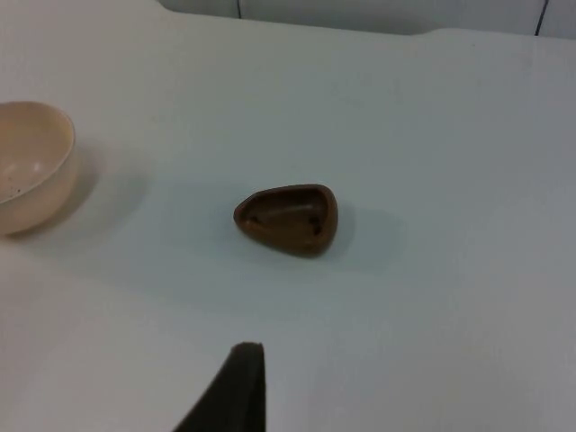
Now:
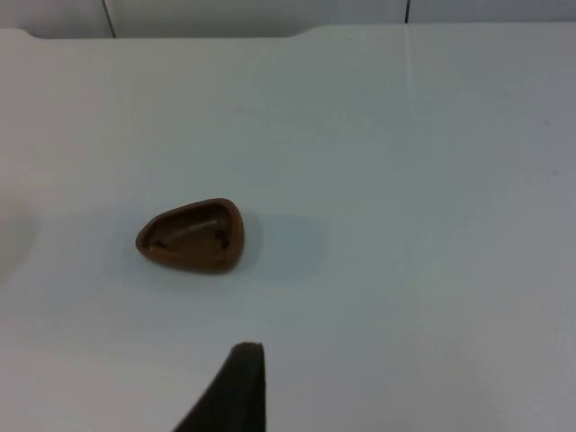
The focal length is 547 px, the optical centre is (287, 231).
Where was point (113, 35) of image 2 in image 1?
[239, 16]
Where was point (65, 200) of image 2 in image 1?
[175, 166]
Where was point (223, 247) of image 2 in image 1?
[315, 233]
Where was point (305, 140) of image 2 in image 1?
[411, 140]
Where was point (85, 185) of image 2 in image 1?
[195, 155]
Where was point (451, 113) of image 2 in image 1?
[571, 133]
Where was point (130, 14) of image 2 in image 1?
out of view
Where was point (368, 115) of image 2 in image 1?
[481, 124]
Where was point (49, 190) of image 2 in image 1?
[163, 154]
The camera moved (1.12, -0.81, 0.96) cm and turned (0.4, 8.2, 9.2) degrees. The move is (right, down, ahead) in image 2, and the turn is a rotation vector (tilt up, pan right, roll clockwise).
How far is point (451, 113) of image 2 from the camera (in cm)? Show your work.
In image 1: (571, 133)
Lens distortion: small
Corrected for the turn = (571, 133) rotated by (-0.4, -8.2, -9.2) degrees = (460, 107)
Disparity in x = 460 - 451 = 9 px, too small to triangulate
Depth ≈ 60.4 cm
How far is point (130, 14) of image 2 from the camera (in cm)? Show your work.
In image 1: out of view, so can't triangulate
Depth ≈ 74.7 cm
